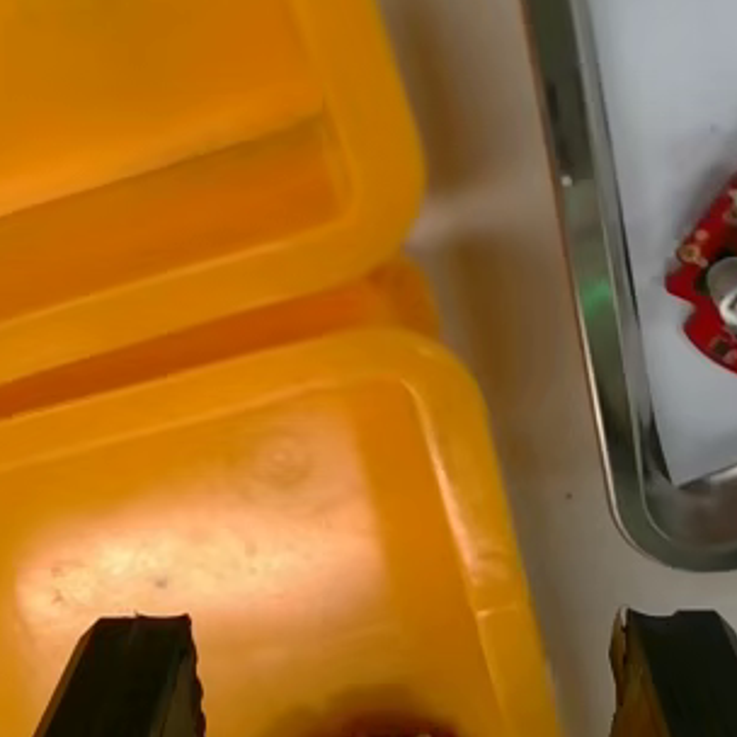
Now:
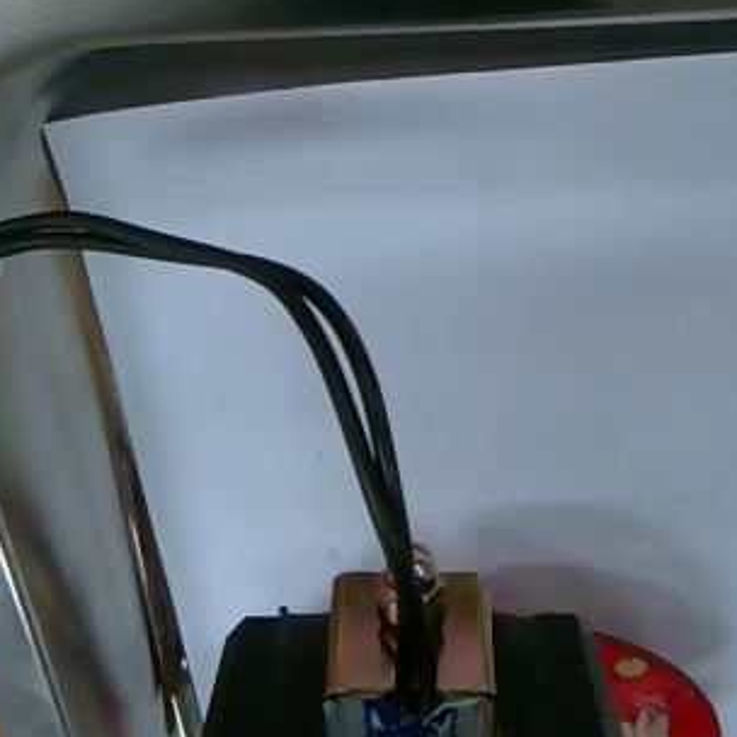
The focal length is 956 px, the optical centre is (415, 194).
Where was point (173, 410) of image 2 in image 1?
[622, 29]
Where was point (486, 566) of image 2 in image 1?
out of view
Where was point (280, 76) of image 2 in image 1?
out of view
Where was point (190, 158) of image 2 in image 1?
out of view
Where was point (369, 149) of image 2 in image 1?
out of view
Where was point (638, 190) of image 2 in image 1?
out of view
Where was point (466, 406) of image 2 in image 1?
out of view
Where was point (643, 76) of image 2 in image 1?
out of view
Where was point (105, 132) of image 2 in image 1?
out of view
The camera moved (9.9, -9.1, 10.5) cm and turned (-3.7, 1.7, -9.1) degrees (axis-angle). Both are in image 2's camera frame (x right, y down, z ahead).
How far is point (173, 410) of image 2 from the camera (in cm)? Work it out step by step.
In image 1: (622, 29)
Lens distortion: small
Without the rotation = (622, 29) rotated by (3.7, -1.7, 9.1) degrees = (623, -1)
Shift in x = 623 - 173 = 450 px
Pixels from centre = 623 - 415 = 208 px
Depth = (focal length * move right - pixels from centre * move ahead) / shift = (956 * 9.9 - 208 * 10.5) / 450 = (9464.4 - 2184) / 450 = 7280.4 / 450 = 16.2 cm
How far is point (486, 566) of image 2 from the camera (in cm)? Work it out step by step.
In image 1: out of view, so can't triangulate
Depth ≈ 18.2 cm
